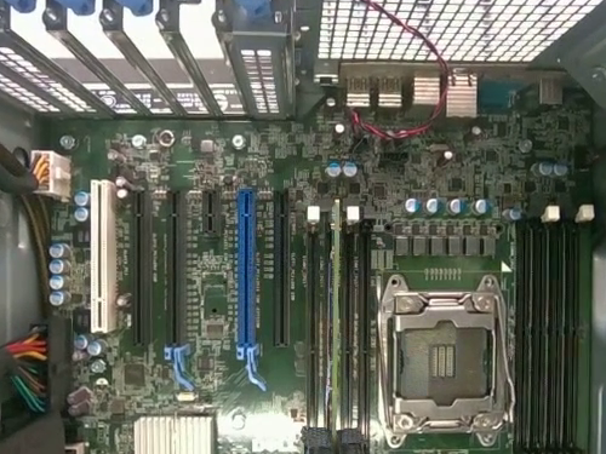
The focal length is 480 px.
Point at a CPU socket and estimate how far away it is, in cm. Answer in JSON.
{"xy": [444, 368], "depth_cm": 28.6}
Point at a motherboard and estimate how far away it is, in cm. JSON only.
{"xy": [268, 281], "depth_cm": 28.6}
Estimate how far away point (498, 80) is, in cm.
27.0
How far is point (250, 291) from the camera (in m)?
0.280
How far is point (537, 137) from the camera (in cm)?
28.9
